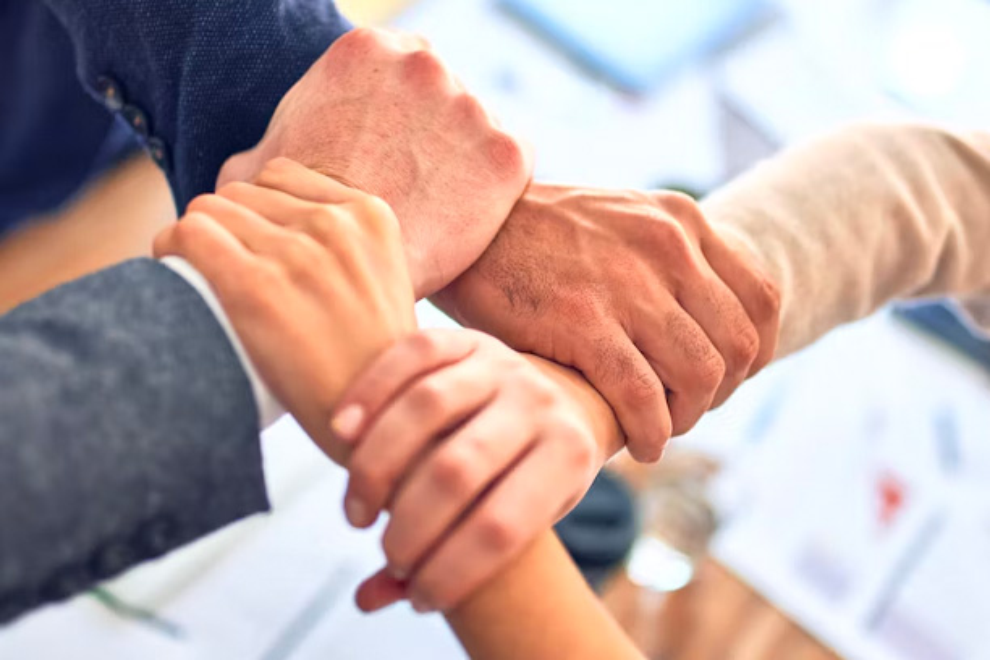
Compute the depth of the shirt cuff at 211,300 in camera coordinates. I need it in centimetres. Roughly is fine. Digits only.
56

